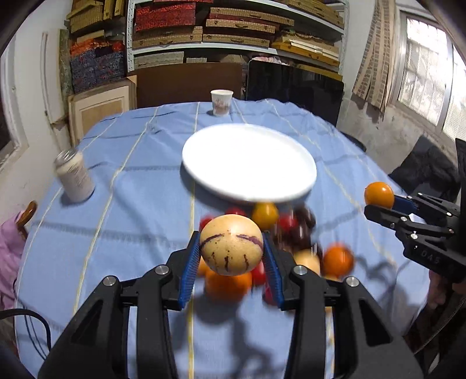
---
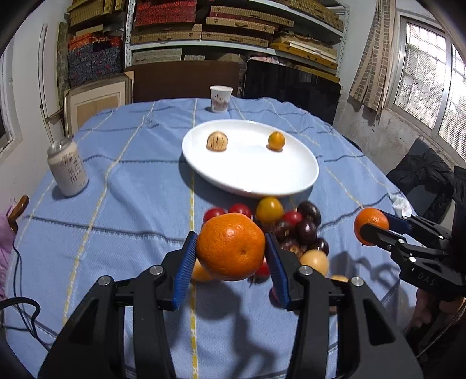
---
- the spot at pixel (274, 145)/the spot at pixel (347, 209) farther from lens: the spot at pixel (274, 145)
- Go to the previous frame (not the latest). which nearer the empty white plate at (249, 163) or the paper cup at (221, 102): the empty white plate
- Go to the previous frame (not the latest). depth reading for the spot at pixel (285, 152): 15.4 inches
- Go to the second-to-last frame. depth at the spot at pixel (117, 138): 16.9 inches
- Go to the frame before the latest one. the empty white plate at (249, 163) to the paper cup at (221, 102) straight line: 11.5 inches
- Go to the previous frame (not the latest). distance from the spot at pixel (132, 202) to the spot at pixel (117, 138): 11.7 inches
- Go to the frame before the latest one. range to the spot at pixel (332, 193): 12.5 inches
